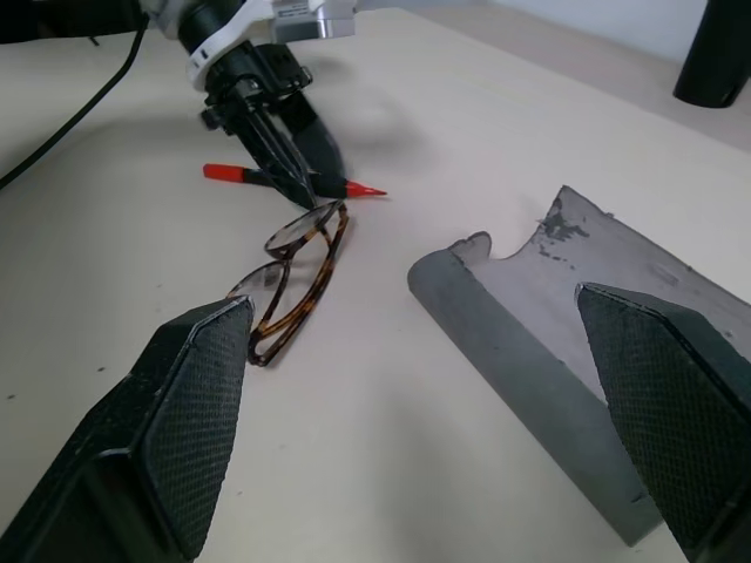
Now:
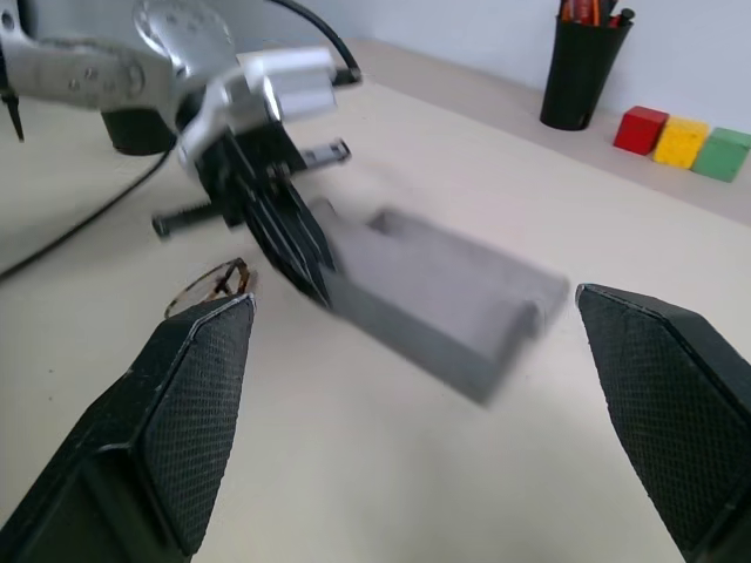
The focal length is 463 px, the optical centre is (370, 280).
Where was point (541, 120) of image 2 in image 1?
[676, 95]
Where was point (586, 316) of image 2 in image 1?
on the gripper
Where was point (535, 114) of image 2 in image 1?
[670, 88]
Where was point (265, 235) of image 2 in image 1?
moved
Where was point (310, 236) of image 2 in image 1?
moved
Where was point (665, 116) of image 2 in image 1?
out of view
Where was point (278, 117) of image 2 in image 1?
moved
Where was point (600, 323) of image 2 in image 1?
on the gripper
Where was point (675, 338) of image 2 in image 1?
on the gripper
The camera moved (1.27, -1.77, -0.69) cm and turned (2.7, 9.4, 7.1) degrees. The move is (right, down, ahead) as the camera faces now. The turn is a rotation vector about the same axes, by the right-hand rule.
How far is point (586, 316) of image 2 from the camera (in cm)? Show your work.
In image 1: it moves with the camera, so can't triangulate
Estimated depth: about 9.7 cm
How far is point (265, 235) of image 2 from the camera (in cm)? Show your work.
In image 1: it moved, so can't triangulate
Estimated depth: about 24.7 cm
